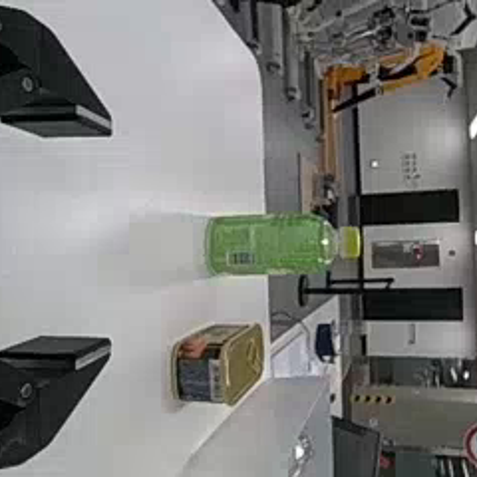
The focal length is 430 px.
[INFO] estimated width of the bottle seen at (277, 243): 5.6 cm
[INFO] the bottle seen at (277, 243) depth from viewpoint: 41.2 cm
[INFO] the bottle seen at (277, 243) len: 15.0 cm
